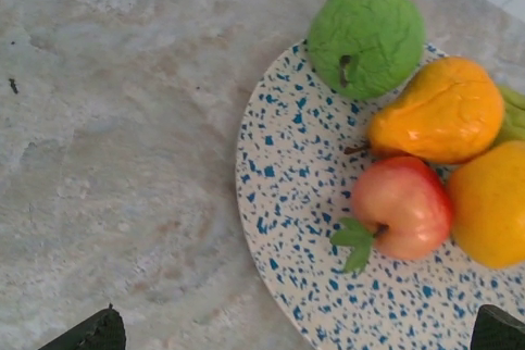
Q1. In the picture, is moving to the speckled plate located at (394, 323) from the centre a move towards or away from the right edge?
A1. towards

Q2. Which half of a mirrored copy of this photo contains the apple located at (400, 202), right or left?
A2. left

Q3. If the robot shifts sideways to the camera's left, does it go toward or away from the apple?
A3. away from

Q4. If something struck the speckled plate located at (394, 323) on its right as seen in the photo, would the speckled plate located at (394, 323) move toward the edge or the middle of the frame?
A4. the middle

